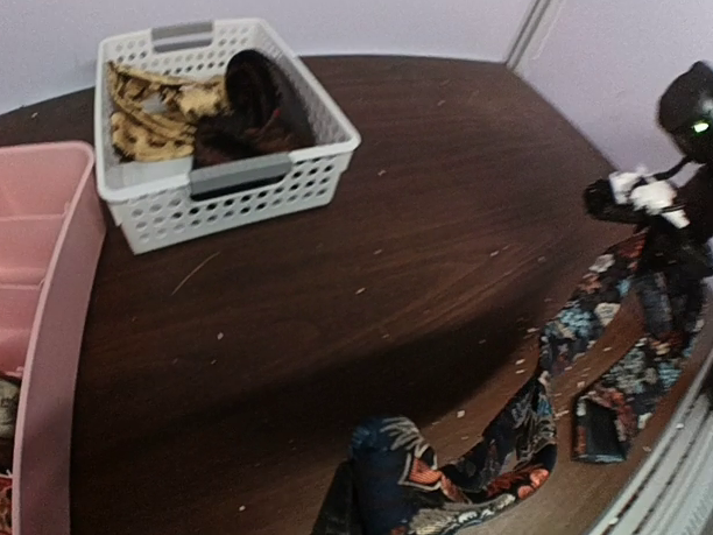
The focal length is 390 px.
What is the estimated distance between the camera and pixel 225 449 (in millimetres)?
235

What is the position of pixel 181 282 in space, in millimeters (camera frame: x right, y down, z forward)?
(-143, 12, 298)

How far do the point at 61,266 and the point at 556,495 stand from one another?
0.405m

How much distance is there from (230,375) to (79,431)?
4.79 inches

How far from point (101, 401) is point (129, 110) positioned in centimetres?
29.7

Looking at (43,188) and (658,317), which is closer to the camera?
(43,188)

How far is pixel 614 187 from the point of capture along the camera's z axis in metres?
0.283

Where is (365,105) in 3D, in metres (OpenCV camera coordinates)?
(0.011, -0.222, 0.509)

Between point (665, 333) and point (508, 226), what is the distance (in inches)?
9.41

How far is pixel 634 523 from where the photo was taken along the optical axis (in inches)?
9.76

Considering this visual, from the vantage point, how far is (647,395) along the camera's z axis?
32.6cm

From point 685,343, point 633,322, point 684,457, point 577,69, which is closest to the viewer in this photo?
point 684,457

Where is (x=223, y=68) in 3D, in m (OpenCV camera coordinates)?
(-0.179, -0.267, 0.460)

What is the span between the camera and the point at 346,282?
13.21 inches

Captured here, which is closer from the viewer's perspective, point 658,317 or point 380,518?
point 380,518

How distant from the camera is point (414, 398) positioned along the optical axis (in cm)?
28.8

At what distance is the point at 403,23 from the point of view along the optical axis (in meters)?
0.623

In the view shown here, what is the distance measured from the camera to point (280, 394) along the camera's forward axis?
10.51 inches

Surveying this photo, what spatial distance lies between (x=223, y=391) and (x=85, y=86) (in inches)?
19.64

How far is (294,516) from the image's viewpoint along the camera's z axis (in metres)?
0.219

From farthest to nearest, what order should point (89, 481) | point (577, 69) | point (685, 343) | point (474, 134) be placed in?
point (577, 69)
point (474, 134)
point (685, 343)
point (89, 481)

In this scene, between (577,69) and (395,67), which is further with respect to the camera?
(577,69)

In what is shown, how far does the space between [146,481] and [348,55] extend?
64.6cm
